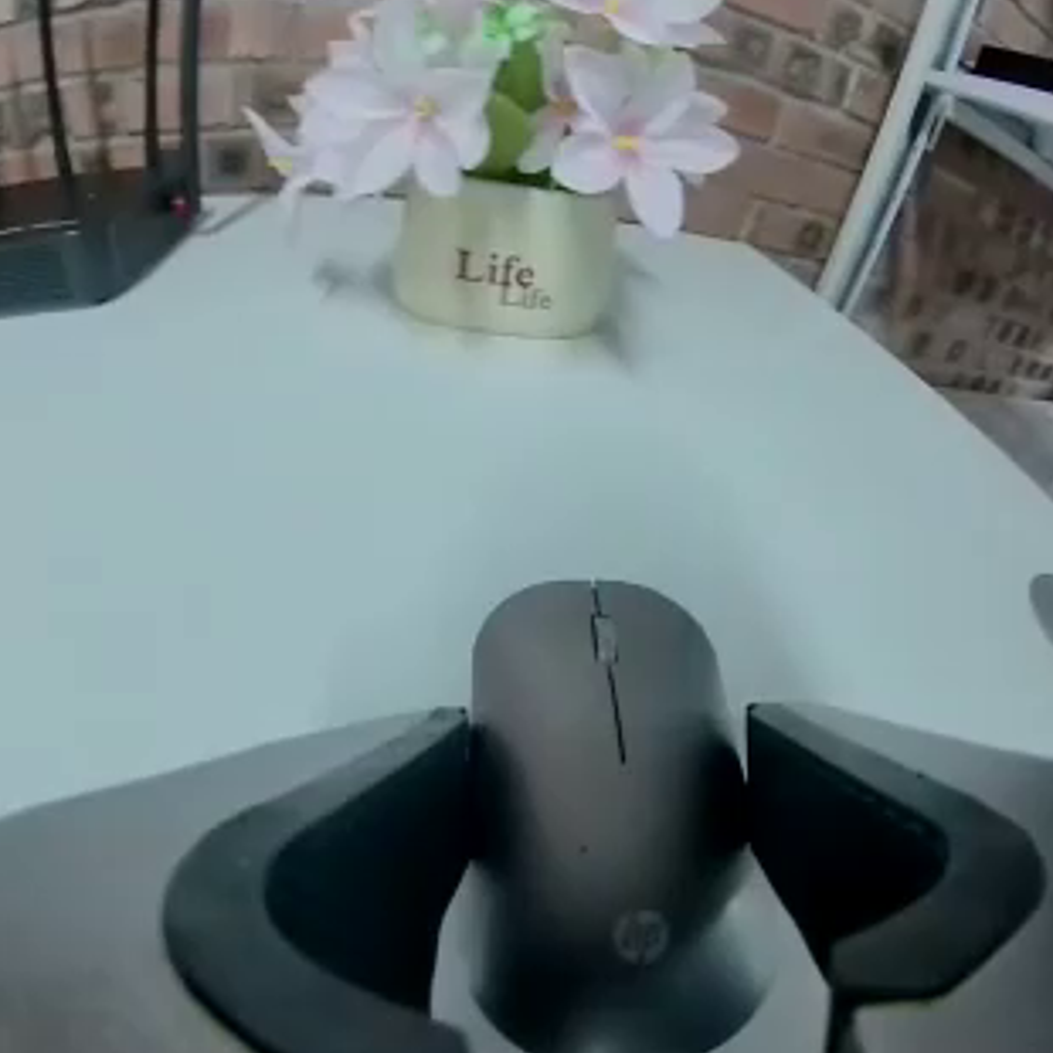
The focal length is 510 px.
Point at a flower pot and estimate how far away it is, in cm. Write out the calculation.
Location: (518, 259)
Edges: (497, 329), (514, 184)
Size in pixels = √((514 - 497)² + (329 - 184)²) = 146 px
Real size ≈ 7.3 cm
Distance from the camera = focal length × real size / size in pixels = 510 × 7.3 / 146 = 25.5 cm
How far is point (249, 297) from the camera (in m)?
0.252
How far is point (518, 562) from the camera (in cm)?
15.9
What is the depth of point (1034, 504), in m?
0.261
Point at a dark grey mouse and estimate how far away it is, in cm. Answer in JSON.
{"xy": [602, 755], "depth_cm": 10.0}
